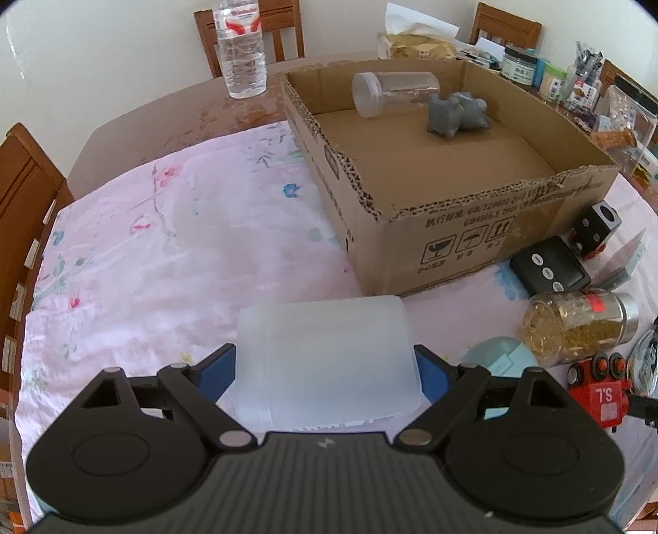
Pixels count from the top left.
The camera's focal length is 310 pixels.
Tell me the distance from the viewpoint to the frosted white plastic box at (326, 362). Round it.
From the viewpoint of this photo, the frosted white plastic box at (326, 362) is 13 cm away.

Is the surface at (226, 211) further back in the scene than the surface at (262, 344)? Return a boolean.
True

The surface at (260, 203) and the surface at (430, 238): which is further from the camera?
Between the surface at (260, 203) and the surface at (430, 238), the more distant from the lens is the surface at (260, 203).

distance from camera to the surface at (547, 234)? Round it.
The distance between the lens and the surface at (547, 234) is 20 cm.

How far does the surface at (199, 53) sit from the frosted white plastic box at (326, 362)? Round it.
The distance from the frosted white plastic box at (326, 362) to the surface at (199, 53) is 122 cm.

